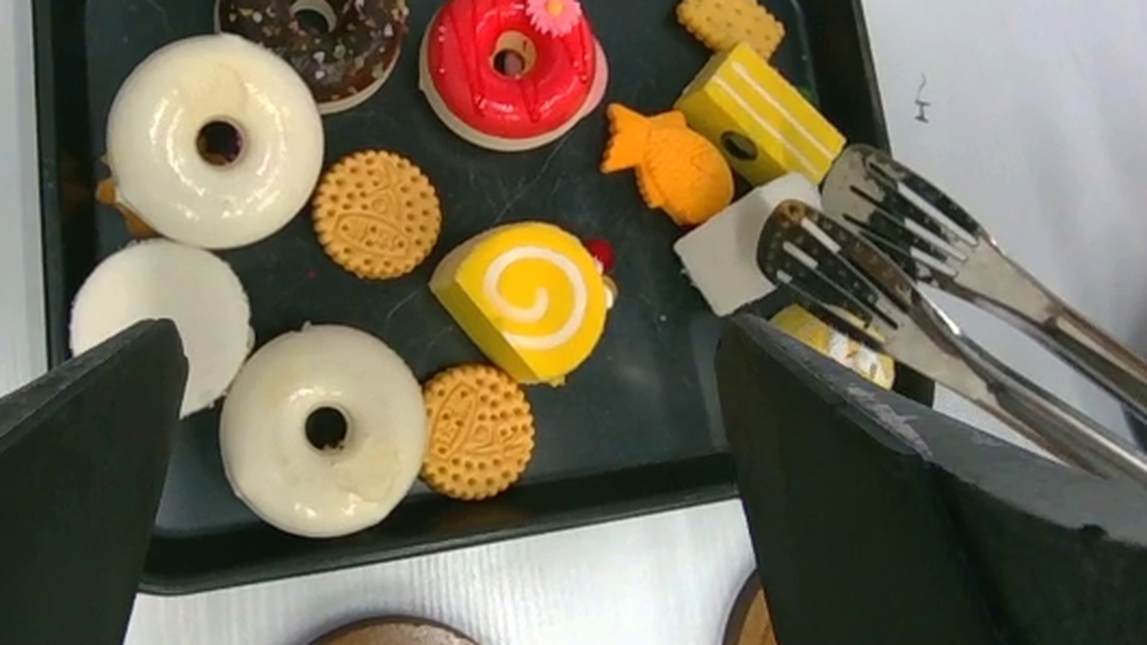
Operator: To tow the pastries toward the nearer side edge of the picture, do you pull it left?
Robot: yes
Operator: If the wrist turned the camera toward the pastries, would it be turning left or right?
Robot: left
